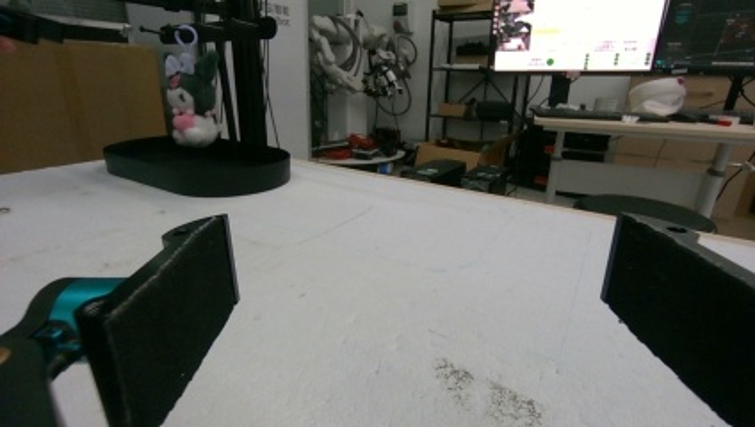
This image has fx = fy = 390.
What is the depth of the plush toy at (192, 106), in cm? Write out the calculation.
Actual span: about 11.5 cm
Endpoints: (192, 57), (192, 145)
Apparent span = 145 - 57 = 88 px
Depth = focal length * actual span / apparent span = 390 * 11.5 / 88 = 51.0 cm
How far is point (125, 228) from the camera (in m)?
0.344
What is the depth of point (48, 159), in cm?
148.5
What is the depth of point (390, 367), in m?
0.187
